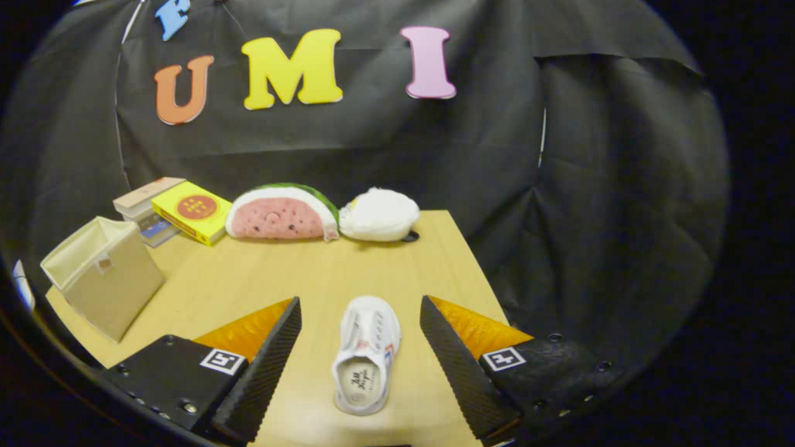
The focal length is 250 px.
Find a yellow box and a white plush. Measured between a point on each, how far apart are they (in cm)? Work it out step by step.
Yellow box: pixel (192, 212), depth ≈ 58.3 cm
White plush: pixel (379, 215), depth ≈ 56.3 cm
Gap in the image plane ≈ 52.8 cm
Depth gap = 58.3 − 56.3 = 2.0 cm
Distance = √(gap in the image plane² + depth gap²) = √(52.8² + 2.0²) = 52.8 cm
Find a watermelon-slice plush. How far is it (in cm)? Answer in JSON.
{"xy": [282, 213], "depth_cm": 57.4}
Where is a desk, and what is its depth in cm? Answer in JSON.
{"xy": [297, 280], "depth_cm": 45.8}
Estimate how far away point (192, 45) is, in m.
0.64
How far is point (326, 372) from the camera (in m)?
0.24
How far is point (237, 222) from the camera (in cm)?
56.8
